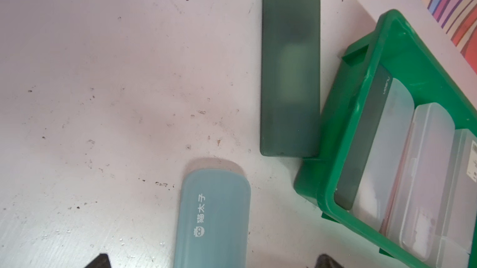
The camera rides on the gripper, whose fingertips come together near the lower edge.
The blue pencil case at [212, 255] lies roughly 5in from the fingertips.
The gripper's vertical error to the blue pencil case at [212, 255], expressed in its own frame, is 4in down.
